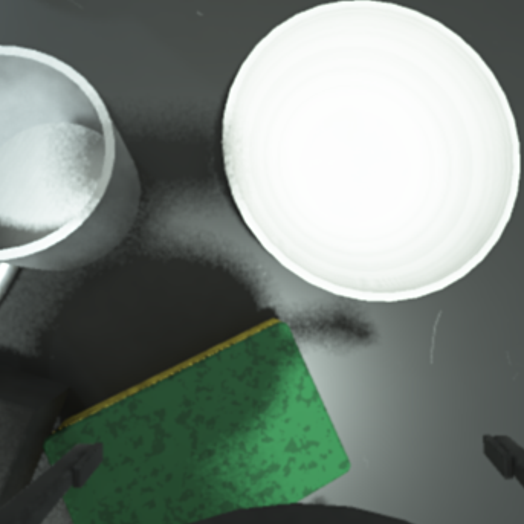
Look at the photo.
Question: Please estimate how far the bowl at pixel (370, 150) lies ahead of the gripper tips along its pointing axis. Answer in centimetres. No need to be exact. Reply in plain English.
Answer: The approach depth from the fingertips to the bowl is about 12 centimeters.

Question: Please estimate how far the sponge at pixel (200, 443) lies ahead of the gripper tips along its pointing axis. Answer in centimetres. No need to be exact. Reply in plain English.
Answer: The approach depth from the fingertips to the sponge at pixel (200, 443) is about 6 centimeters.

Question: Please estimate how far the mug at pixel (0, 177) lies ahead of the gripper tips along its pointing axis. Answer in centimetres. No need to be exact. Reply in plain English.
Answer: The approach depth from the fingertips to the mug at pixel (0, 177) is about 9 centimeters.

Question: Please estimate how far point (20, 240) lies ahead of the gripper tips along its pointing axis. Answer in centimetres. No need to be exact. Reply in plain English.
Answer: The approach depth from the fingertips to point (20, 240) is about 9 centimeters.

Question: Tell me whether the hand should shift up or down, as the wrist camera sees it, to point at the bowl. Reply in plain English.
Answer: From the wrist cam's viewpoint, getting the tool on the bowl means going up.

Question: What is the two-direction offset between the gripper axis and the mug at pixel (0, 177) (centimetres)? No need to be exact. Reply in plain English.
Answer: Getting the TCP in line with the mug at pixel (0, 177) takes 13 centimeters left and 8 centimeters up.

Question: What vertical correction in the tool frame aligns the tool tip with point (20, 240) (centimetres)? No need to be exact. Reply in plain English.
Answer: Viewed through the wrist-mounted camera, point (20, 240) is displaced vertically from the gripper's boresight by 6 centimeters up.

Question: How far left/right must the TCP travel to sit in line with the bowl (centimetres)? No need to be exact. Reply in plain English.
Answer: The side offset from the fingertips to the bowl works out to 4 centimeters right.

